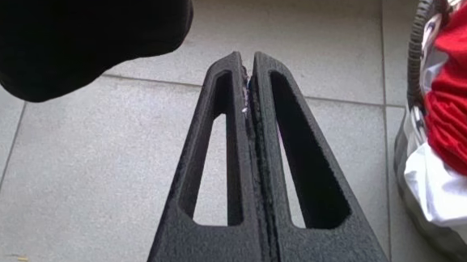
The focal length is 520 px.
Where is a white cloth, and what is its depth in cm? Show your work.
Pixel: (456, 199)
Endpoints: (428, 220), (461, 174)
Apparent size = √((461 − 428)² + (220 − 174)²) = 57 px
Real size ≈ 5.0 cm
Distance from the camera = focal length × real size ÷ apparent size = 520 × 5.0 ÷ 57 = 45.6 cm
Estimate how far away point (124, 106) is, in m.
0.873
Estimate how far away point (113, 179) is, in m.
0.818
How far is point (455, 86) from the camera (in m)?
0.487
